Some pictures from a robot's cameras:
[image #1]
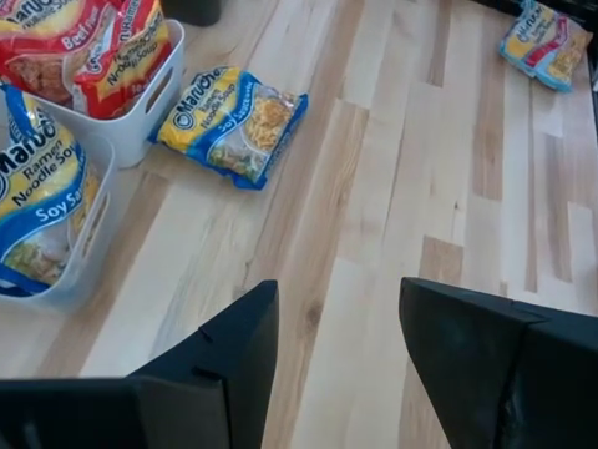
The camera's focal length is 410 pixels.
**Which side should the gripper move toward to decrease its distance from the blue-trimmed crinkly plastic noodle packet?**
Left

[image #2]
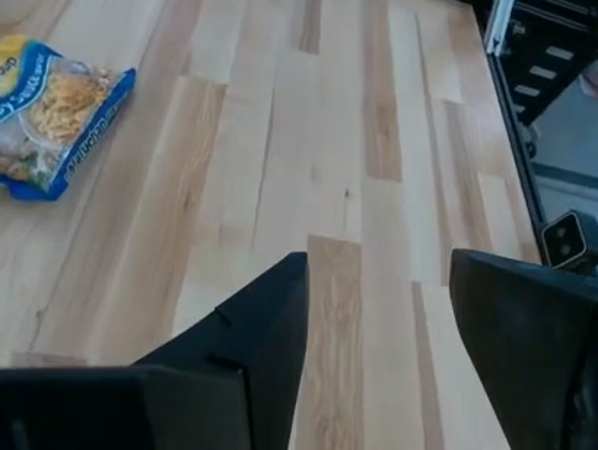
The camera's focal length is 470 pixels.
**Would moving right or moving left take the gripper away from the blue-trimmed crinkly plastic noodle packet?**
Right

